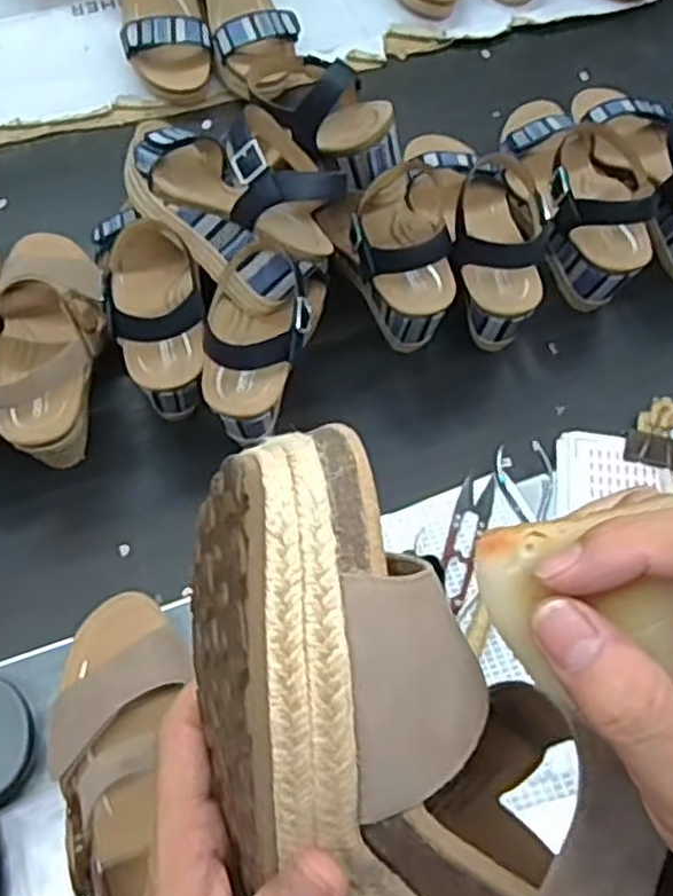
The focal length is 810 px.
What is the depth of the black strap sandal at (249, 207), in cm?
66.8
